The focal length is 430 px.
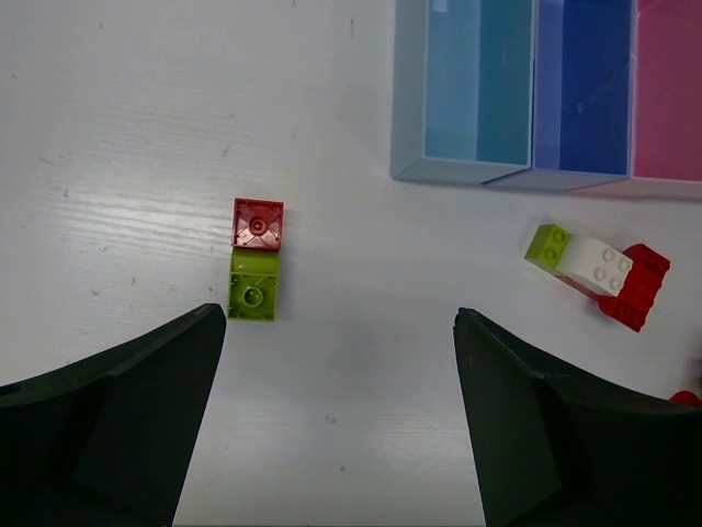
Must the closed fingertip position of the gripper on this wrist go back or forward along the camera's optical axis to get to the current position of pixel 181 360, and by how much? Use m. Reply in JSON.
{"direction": "back", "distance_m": 0.033}

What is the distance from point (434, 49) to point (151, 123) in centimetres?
21.7

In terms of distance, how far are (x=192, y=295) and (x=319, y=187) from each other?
0.396 ft

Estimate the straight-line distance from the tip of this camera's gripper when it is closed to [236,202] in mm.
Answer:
159

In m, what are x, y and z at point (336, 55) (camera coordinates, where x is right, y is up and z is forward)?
(-0.011, 0.158, 0.320)

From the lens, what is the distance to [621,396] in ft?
0.238

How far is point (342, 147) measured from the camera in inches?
12.72

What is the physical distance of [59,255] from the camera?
0.288m

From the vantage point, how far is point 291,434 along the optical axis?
0.321 meters

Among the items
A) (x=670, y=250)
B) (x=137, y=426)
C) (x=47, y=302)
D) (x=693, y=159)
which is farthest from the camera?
(x=670, y=250)

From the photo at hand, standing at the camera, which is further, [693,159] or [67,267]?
[693,159]

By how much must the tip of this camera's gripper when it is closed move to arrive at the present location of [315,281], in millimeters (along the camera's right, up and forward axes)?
(-20, 6, 172)

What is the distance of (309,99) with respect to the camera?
317 millimetres

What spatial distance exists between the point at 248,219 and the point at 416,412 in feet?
0.645

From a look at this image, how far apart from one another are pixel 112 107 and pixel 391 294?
238 millimetres

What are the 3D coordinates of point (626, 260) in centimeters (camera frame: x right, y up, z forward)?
(21.2, 0.5, 32.8)

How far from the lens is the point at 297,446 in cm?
32.3

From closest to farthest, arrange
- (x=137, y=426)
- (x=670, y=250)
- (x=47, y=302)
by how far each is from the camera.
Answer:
(x=137, y=426) < (x=47, y=302) < (x=670, y=250)

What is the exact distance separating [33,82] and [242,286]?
7.60 inches

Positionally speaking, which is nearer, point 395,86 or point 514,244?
point 395,86

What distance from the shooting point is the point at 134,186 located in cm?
29.6

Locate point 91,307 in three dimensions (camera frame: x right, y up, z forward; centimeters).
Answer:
(-17.8, -2.8, 29.3)

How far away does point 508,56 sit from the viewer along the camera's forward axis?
299mm

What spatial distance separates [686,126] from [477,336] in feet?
1.080

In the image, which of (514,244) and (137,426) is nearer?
(137,426)

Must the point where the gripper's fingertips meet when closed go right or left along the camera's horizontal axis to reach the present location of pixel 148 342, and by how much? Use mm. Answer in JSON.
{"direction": "left", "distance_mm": 44}

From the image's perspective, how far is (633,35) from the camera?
288 millimetres
